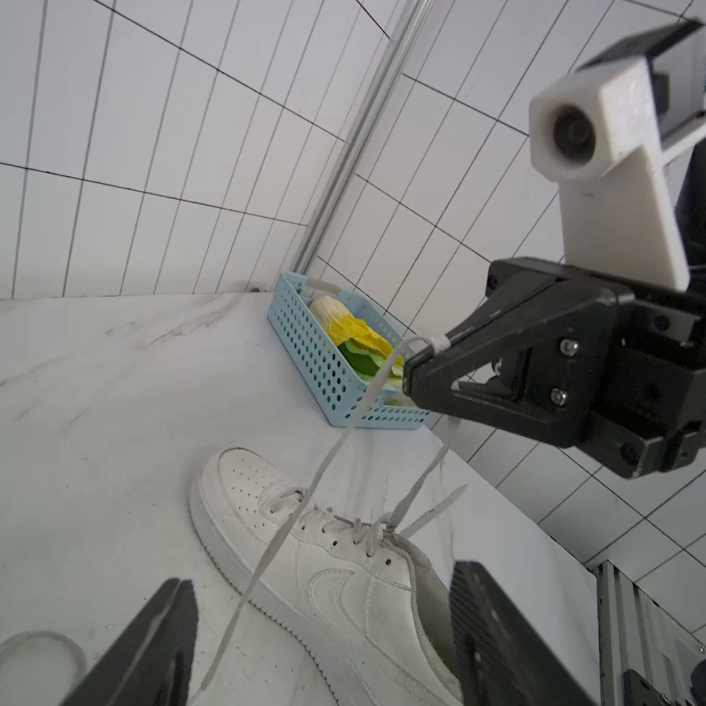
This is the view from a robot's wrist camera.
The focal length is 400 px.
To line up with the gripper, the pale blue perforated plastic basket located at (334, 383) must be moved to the left in this image.
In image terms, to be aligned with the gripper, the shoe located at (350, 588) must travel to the left.
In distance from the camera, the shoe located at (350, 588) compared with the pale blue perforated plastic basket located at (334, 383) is closer.
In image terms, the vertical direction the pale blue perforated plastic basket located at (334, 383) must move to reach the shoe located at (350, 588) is down.
